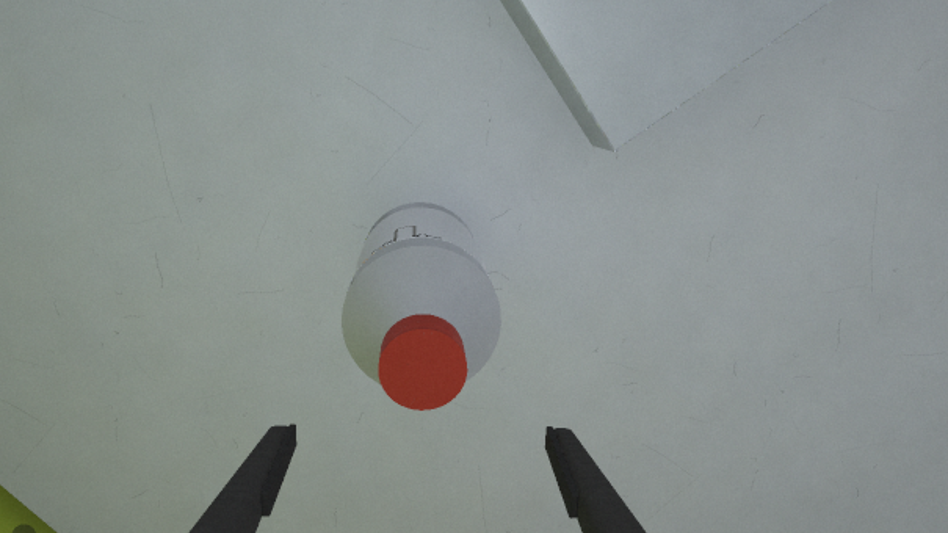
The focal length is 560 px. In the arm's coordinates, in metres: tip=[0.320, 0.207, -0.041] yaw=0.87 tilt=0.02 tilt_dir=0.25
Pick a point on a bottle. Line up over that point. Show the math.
Bottle: pixel (420, 306)
Spot straight below the gripper: (420, 389)
Gap right in the picture ≈ 0.000 m
Gap up in the picture ≈ 0.023 m
Picture right, in the arm's axes = (cos(yaw), sin(yaw)) = (cos(0.87), sin(0.87)) = (0.645, 0.764)
Picture up, in the arm's axes = (-sin(yaw), cos(yaw)) = (-0.764, 0.645)
Move = gap right × picture right + gap up × picture up = 0.000 × (0.645, 0.764) + 0.023 × (-0.764, 0.645) = (-0.018, 0.015) m
Target = tip + move = (0.320, 0.207) + (-0.018, 0.015) = (0.302, 0.222) m
Distance to move = √((-0.018)² + 0.015²) = 0.023 m
Lined up before moving (within 0.02 m)? 0.023 ≥ 0.02, so no
